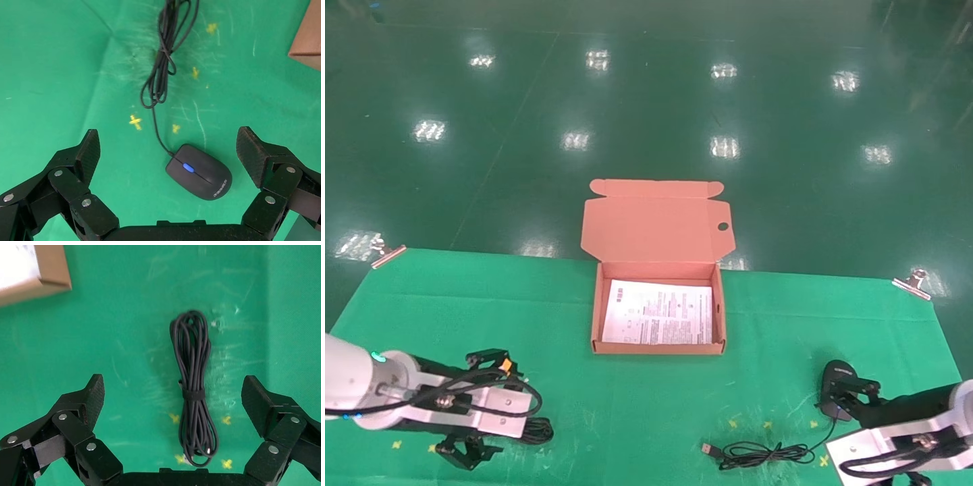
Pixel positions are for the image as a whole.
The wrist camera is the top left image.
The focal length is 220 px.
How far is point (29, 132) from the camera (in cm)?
24.5
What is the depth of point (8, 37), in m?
0.215
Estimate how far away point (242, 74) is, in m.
0.302
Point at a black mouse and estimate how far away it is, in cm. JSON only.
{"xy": [199, 172], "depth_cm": 30.1}
